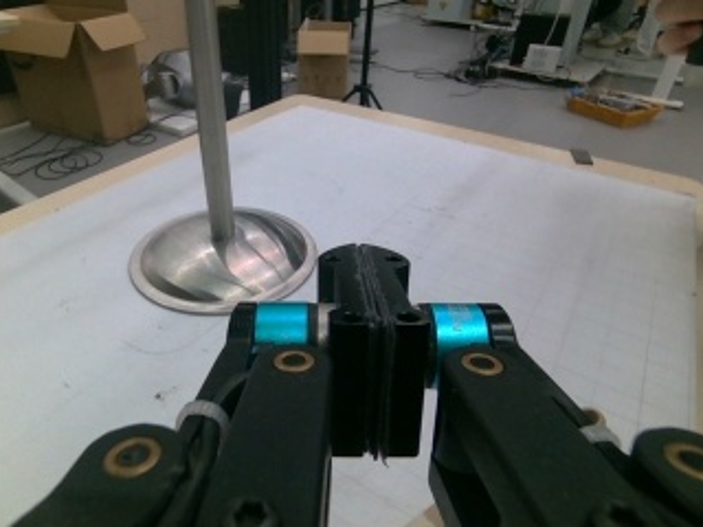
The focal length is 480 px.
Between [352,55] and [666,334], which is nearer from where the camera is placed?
[666,334]

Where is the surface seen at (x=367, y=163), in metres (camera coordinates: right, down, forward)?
(0.017, -0.113, 0.544)

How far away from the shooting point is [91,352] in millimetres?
287

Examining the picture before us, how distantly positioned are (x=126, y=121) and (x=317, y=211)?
81.95 inches

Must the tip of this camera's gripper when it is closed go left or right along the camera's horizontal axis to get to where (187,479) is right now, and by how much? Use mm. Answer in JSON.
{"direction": "left", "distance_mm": 18}

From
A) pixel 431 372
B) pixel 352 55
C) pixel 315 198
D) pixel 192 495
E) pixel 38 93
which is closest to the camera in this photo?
pixel 192 495

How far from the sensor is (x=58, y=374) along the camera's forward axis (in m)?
0.27

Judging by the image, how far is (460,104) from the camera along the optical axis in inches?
111.55

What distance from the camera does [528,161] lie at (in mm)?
578

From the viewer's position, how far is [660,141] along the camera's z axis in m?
2.47

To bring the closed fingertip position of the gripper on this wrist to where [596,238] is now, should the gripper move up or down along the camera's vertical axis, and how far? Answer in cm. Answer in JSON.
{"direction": "up", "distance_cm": 3.0}

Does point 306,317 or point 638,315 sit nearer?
point 306,317

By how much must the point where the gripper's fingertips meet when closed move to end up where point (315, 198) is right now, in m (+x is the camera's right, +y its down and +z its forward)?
(-0.037, -0.071, 0.355)

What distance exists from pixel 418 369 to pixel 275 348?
0.02m

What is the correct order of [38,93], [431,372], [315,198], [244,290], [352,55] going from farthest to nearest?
[352,55] > [38,93] > [315,198] > [244,290] > [431,372]

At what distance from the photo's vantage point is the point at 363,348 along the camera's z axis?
0.243 ft

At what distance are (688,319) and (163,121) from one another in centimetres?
232.2

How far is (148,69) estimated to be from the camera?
7.902 ft

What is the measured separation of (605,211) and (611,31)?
3.97m

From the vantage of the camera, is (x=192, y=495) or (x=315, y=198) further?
(x=315, y=198)

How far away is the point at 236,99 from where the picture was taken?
2.34m

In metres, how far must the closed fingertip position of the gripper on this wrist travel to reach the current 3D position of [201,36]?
0.24

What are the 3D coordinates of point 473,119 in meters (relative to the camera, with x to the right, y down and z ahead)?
(0.649, -0.776, 2.627)

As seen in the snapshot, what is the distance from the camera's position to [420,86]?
10.219 ft

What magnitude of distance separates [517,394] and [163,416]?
23.9cm

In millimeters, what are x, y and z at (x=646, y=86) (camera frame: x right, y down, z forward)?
(1865, -1124, 3170)

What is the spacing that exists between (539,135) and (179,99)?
1.83 m
